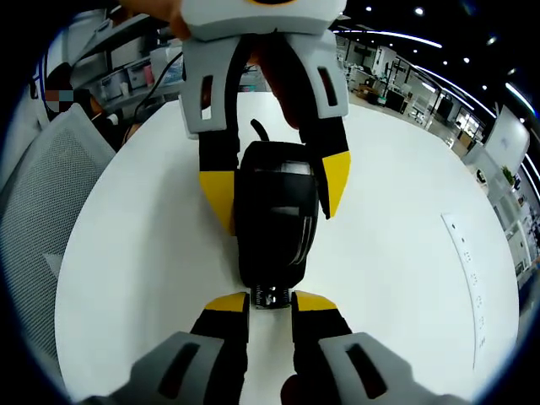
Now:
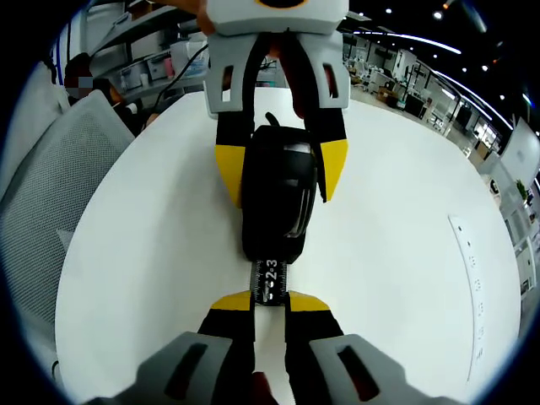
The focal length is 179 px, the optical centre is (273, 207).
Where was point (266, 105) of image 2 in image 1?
[250, 111]
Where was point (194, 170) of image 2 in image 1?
[178, 186]
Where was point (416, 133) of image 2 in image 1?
[402, 130]
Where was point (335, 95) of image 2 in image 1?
[334, 102]
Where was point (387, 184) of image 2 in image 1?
[380, 186]
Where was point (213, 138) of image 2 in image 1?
[196, 149]
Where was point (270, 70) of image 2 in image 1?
[250, 73]
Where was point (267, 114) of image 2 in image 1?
[253, 121]
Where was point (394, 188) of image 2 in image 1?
[387, 190]
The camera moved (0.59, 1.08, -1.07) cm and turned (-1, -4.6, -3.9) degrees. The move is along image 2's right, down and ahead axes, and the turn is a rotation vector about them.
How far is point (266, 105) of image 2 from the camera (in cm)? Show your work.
Same point in image 1: (250, 111)
Lens distortion: too large to triangulate
Depth by eye: about 33.9 cm
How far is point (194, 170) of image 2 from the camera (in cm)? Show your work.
Same point in image 1: (178, 186)
Lens distortion: too large to triangulate
Depth by eye: about 20.3 cm
